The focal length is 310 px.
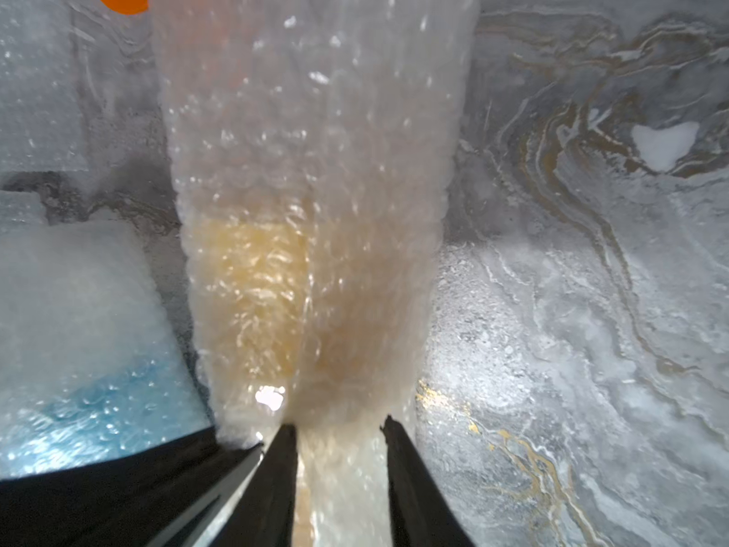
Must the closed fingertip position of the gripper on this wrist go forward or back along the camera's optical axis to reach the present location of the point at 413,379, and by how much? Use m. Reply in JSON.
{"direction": "forward", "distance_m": 0.079}

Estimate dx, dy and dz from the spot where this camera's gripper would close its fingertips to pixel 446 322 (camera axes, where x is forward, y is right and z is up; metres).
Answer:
(0.072, 0.048, 0.025)

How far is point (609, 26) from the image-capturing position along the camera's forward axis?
0.131 m

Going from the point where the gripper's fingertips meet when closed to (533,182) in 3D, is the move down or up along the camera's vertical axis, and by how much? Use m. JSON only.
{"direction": "up", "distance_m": 0.089}

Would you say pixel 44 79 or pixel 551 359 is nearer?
pixel 551 359

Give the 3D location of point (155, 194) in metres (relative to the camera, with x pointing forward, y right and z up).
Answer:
(0.192, -0.137, 0.048)

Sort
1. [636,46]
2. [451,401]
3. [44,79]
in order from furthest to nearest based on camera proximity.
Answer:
[44,79] → [451,401] → [636,46]

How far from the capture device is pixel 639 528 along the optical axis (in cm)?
16.6

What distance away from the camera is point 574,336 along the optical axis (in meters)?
0.156

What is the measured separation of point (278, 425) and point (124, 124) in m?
0.199

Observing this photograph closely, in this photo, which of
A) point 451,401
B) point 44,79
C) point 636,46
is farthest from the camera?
point 44,79

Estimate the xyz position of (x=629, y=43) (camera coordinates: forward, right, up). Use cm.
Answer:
(13.1, 10.8, 8.8)

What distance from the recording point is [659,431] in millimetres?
156

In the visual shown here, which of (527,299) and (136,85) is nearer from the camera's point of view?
(527,299)

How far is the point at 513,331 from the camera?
0.161m

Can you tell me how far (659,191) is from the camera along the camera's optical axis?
13.9 cm

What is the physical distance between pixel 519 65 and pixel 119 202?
248 millimetres

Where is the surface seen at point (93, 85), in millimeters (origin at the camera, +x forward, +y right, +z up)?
(188, -177, 114)

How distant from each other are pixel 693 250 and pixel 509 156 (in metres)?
0.085

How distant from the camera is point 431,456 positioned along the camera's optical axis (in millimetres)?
183

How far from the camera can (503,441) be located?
0.567 feet

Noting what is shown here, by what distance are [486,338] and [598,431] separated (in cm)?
6.9

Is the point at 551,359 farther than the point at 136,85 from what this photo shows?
No

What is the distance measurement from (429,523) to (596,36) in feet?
0.580

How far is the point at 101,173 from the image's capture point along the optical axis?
0.653 feet

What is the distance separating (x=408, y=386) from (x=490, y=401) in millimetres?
44

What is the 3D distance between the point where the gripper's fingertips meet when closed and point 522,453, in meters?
0.125
